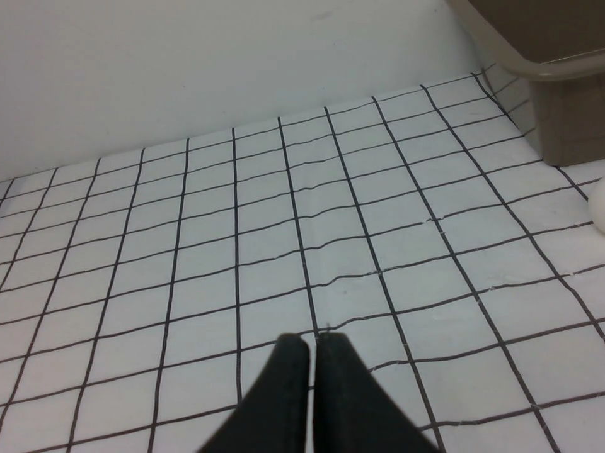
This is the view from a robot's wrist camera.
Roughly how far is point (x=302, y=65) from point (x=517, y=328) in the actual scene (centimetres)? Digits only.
35.3
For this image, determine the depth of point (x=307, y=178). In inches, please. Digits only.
19.2
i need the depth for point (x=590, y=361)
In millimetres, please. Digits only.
288
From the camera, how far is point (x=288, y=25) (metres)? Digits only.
0.543
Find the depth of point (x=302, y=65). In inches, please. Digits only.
22.3
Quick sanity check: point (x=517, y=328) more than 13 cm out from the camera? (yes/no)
yes
